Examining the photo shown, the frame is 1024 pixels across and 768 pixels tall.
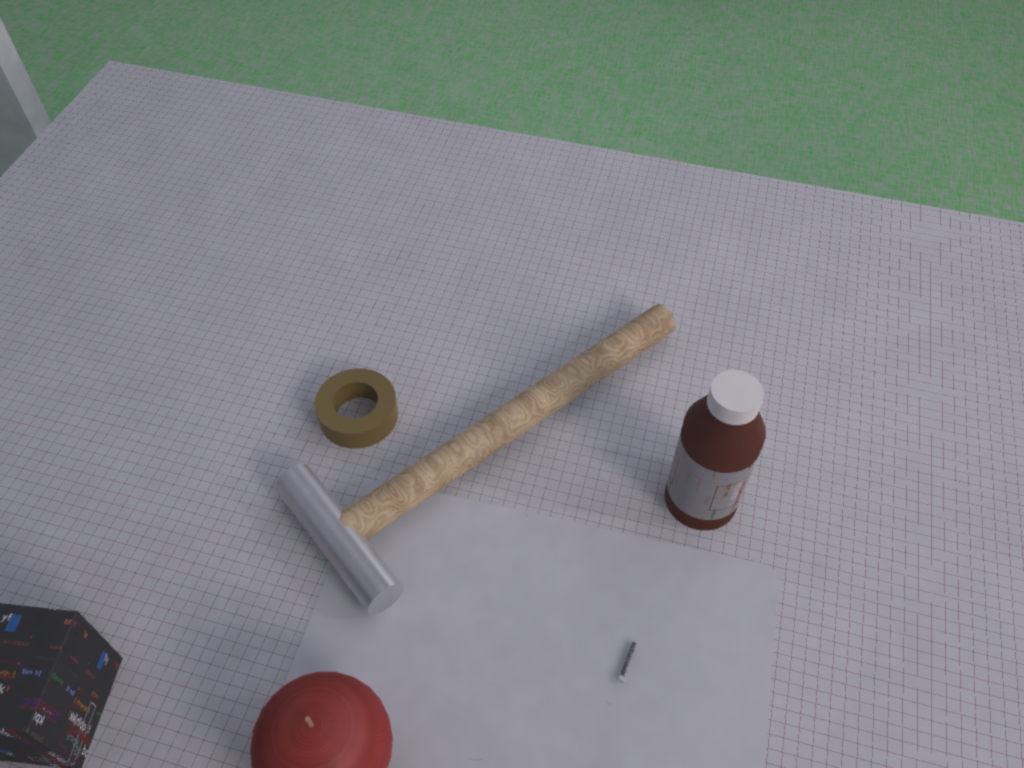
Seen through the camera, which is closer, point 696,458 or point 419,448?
point 696,458

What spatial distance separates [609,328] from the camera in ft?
2.305

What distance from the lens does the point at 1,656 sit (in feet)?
1.546

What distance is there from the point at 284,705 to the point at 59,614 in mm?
135

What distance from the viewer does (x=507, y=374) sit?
0.675 m

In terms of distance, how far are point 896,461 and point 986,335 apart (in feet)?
0.499

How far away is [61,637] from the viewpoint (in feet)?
1.567

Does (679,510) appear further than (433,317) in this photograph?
No

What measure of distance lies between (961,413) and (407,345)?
0.412 metres

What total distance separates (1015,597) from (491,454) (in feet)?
1.139

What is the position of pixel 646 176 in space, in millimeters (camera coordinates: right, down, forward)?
(121, -187, 810)

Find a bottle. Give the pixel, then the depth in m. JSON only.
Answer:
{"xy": [716, 452], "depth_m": 0.527}

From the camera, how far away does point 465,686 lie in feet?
1.750

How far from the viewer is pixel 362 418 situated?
627mm

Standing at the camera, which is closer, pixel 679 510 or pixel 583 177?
pixel 679 510

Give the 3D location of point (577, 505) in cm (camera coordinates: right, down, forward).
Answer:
(4.4, 8.2, 60.8)

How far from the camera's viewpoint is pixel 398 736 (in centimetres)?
51.6

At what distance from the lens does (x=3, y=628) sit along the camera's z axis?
0.480 m
